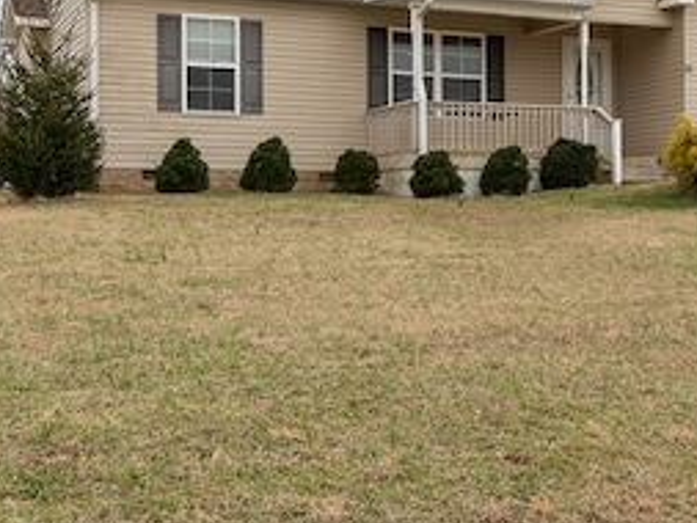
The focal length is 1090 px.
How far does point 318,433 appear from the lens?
5.45m

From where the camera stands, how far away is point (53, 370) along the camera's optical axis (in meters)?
6.56

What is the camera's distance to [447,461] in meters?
5.07

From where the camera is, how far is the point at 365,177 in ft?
58.3

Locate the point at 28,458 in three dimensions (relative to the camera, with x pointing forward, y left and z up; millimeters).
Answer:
(5072, 1385, -850)

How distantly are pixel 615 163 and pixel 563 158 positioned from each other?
1.24 metres

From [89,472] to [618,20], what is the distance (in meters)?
15.7

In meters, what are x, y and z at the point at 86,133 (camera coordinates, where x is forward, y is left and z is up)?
(15.38, 3.57, 1.79)

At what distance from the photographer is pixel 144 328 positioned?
25.3ft

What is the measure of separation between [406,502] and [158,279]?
17.8 feet

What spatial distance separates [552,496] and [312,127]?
14.3 metres

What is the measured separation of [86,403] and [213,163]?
483 inches

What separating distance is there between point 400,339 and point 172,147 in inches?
422

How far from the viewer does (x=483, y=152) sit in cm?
1782

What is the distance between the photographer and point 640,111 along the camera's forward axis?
19778 millimetres

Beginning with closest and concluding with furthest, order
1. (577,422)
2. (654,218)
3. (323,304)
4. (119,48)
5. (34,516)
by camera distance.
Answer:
1. (34,516)
2. (577,422)
3. (323,304)
4. (654,218)
5. (119,48)

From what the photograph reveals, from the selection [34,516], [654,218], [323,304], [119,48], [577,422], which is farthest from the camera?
[119,48]

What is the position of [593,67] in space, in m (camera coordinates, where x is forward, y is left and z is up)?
(20.18, -4.68, 3.71)

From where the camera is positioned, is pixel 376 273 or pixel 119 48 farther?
pixel 119 48

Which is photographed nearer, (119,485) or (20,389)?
(119,485)

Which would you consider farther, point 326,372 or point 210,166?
point 210,166

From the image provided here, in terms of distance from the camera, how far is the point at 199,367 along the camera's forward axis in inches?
262

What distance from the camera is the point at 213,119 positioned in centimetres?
1784
